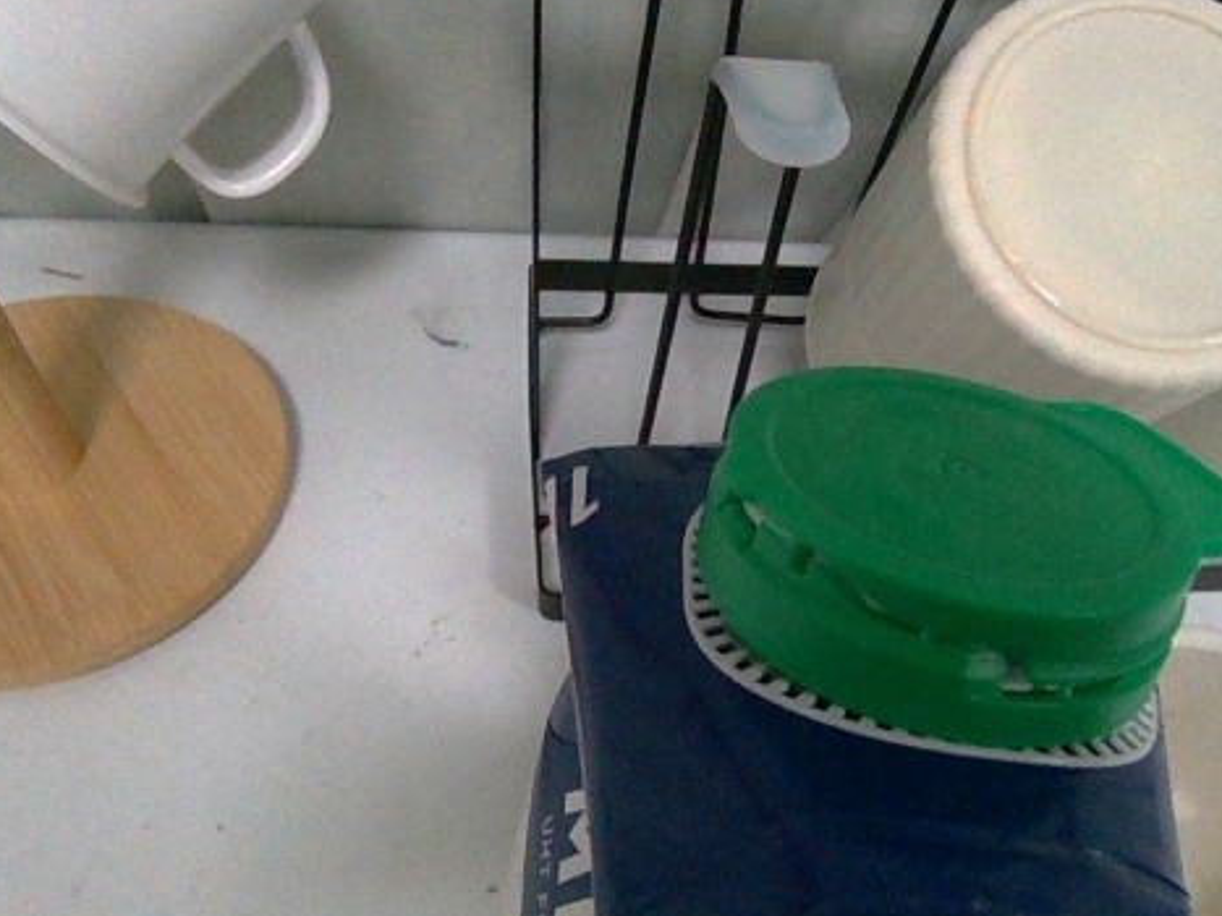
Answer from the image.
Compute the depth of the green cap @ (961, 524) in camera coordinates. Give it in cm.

~8 cm.

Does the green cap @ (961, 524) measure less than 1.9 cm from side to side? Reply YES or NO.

NO.

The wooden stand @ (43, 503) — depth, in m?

~0.27 m.

